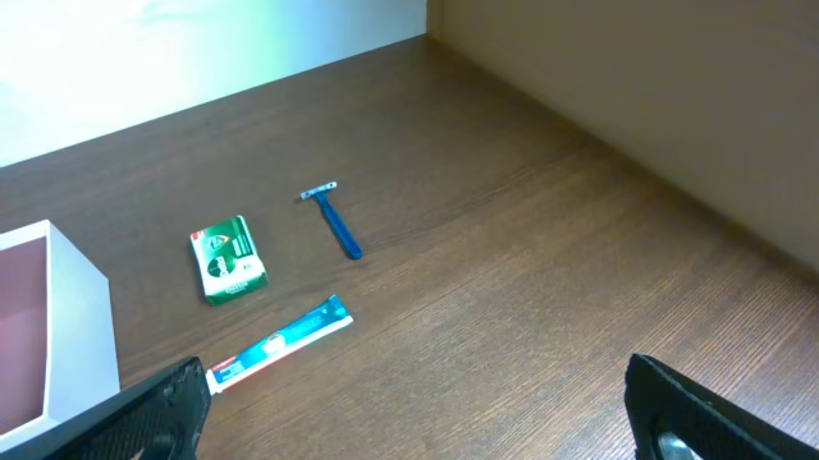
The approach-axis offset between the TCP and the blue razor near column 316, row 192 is 401 millimeters.
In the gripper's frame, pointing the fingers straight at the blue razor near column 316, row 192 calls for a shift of 110 millimeters left and 96 millimeters down.
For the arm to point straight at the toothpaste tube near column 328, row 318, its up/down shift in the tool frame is 164 millimeters down.
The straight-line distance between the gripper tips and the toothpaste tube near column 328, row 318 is 301 millimeters.
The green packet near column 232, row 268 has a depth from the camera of 402 millimeters.
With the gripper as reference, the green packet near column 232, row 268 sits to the left.
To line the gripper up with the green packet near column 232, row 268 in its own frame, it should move 170 millimeters left and 131 millimeters down.
